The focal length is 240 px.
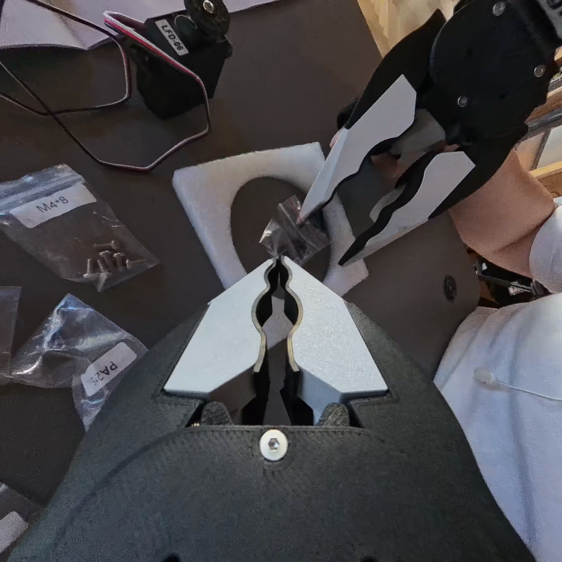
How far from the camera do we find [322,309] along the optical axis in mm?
93

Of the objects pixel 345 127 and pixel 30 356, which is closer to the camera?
pixel 30 356

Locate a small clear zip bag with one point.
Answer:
[296,235]

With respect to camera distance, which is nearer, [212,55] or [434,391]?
[434,391]

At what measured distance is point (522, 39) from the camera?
127 mm

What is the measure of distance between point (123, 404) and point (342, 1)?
37.4 centimetres

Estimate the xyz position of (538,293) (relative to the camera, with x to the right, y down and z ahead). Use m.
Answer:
(1.941, 0.096, 1.776)

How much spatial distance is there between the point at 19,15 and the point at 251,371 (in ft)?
0.607

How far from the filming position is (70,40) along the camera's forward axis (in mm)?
117

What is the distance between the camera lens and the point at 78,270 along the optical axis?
0.109m

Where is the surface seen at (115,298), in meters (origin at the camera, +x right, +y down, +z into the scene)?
(-0.085, 0.009, 0.121)

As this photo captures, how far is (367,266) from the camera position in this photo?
224 mm

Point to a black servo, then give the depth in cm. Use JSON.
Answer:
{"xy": [182, 61], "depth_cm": 11.2}

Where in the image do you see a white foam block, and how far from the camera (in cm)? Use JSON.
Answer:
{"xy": [200, 188], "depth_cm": 14.7}

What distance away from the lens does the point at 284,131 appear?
0.612 feet

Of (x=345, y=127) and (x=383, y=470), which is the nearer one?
(x=383, y=470)

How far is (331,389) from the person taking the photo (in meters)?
0.065

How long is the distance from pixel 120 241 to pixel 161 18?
103 mm

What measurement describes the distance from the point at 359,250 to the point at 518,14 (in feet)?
0.472

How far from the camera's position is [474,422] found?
21.0 cm
